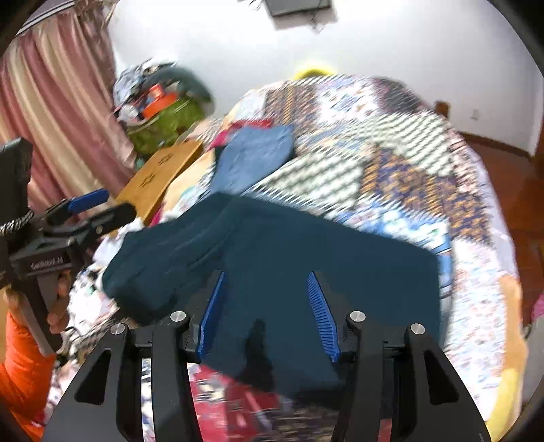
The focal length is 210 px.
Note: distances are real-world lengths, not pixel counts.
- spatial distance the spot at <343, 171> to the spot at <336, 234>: 14.9 cm
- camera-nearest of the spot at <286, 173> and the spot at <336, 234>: the spot at <336, 234>
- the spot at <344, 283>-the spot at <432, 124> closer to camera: the spot at <344, 283>
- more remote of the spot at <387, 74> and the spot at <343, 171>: the spot at <387, 74>
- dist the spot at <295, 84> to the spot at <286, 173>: 55.3 cm
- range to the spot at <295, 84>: 66.0 cm
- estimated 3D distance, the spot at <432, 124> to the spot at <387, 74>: 105.7 cm
